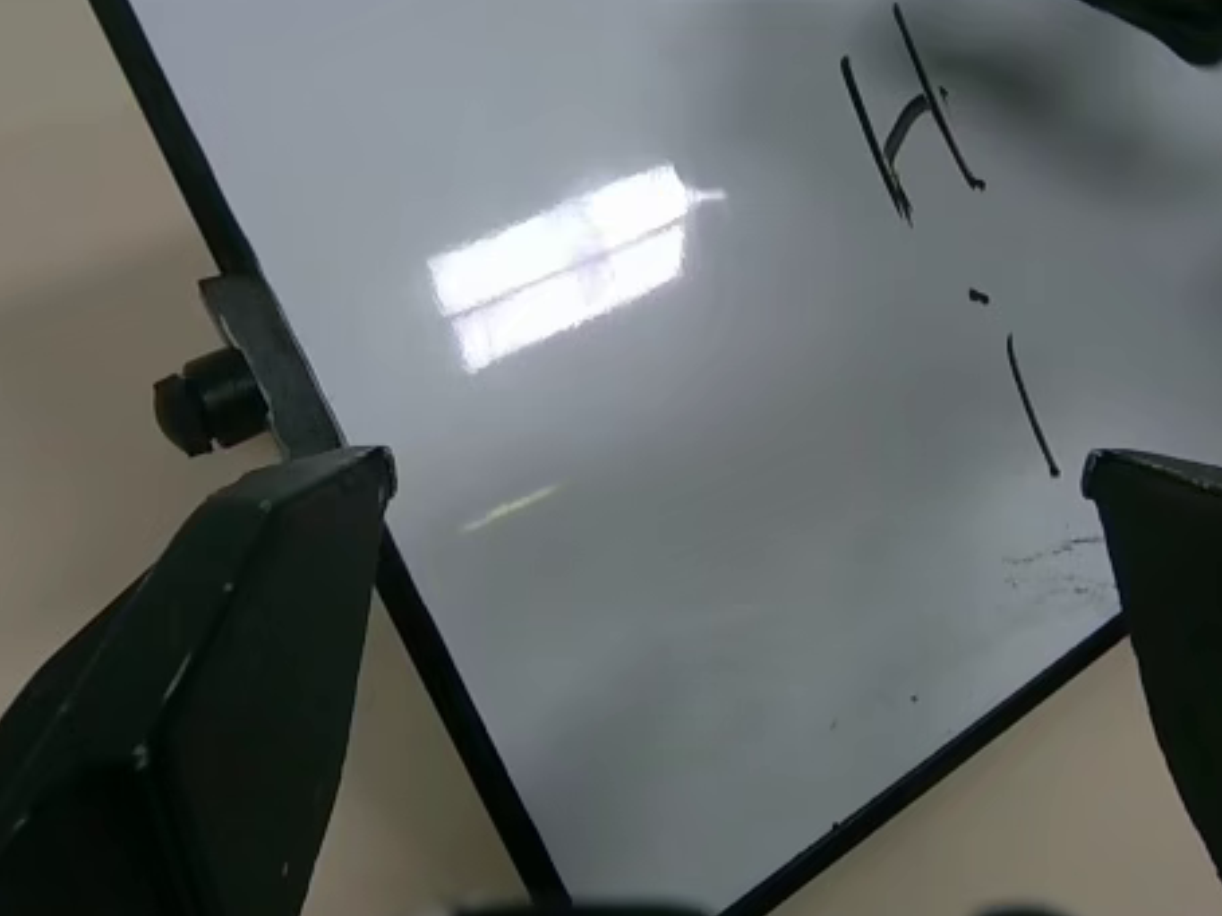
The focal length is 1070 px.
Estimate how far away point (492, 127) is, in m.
0.156
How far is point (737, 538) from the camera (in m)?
0.164
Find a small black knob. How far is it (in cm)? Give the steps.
Location: (213, 404)
Edge pixels: (161, 429), (257, 381)
Size in the image = sqrt((257 - 161)^2 + (429 - 381)^2) = 107 px
True size: about 1.3 cm
Distance = focal length * true size / size in the image = 1070 * 1.3 / 107 = 13.0 cm
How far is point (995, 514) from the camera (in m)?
0.185
